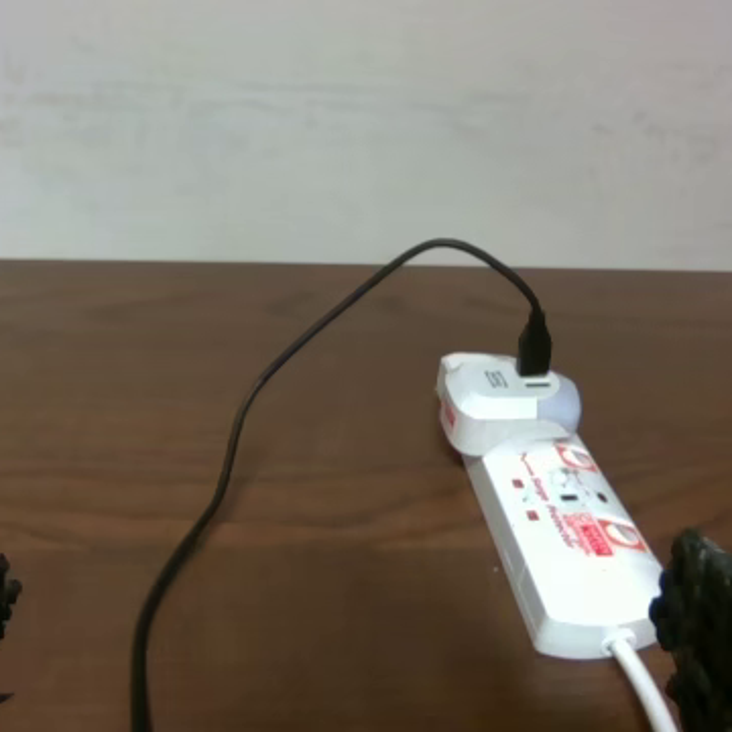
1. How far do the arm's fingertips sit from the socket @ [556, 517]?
24.0 centimetres.
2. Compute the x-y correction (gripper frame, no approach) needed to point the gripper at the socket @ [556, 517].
Right: 10.9 centimetres and down: 12.1 centimetres.
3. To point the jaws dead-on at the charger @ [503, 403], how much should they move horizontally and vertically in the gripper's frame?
Right: 9.2 centimetres and down: 8.6 centimetres.
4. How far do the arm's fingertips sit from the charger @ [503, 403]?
25.7 centimetres.
